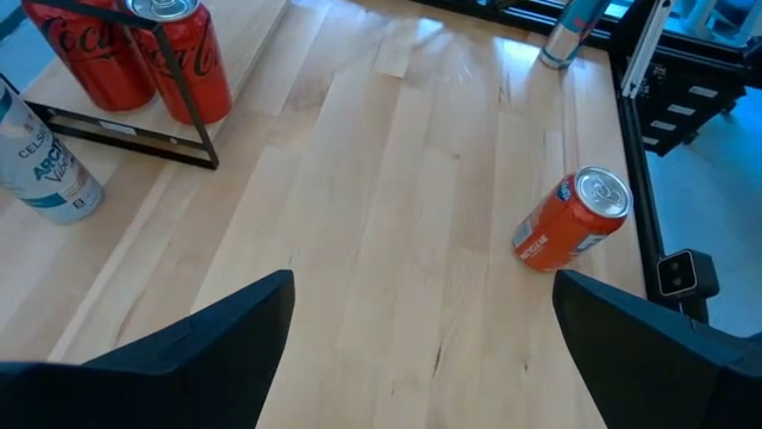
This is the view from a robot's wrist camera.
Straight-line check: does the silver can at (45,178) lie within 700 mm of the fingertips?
yes
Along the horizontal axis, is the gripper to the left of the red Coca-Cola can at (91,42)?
no
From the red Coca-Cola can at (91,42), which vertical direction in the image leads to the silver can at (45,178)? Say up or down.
down
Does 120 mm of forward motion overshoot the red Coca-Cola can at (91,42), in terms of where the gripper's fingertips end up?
no
